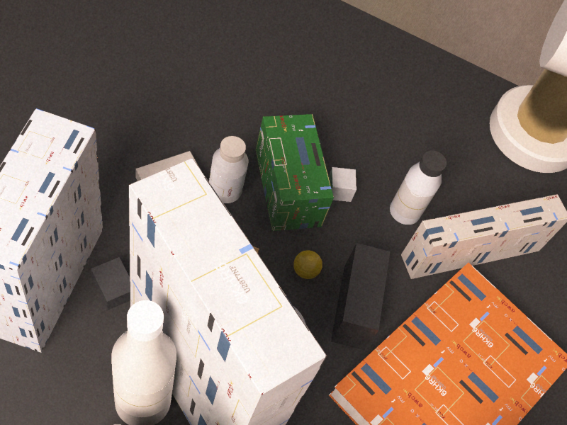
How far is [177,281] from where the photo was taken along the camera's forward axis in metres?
0.63

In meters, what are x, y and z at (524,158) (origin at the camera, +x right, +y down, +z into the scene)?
(0.336, -0.075, 1.071)

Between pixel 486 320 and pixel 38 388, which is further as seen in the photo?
pixel 486 320

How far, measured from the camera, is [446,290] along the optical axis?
931 mm

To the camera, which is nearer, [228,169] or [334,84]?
[228,169]

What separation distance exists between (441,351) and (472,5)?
166.7 centimetres

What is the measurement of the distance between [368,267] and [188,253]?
1.106ft

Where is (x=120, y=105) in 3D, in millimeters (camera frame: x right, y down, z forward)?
(-218, -144, 1031)

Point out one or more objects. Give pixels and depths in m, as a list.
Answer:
- box (293,172): 0.931 m
- bottle (229,169): 0.919 m
- cube (343,183): 0.986 m

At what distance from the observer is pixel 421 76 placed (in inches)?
45.20

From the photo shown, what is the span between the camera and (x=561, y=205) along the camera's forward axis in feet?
3.13

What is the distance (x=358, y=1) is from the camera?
7.342 feet

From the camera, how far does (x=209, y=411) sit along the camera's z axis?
723 mm

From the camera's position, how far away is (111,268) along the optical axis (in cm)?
88.1

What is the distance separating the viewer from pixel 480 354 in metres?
0.90

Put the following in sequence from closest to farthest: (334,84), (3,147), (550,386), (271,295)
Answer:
(271,295) → (550,386) → (3,147) → (334,84)

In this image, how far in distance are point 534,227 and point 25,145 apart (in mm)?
595

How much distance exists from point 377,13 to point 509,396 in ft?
5.13
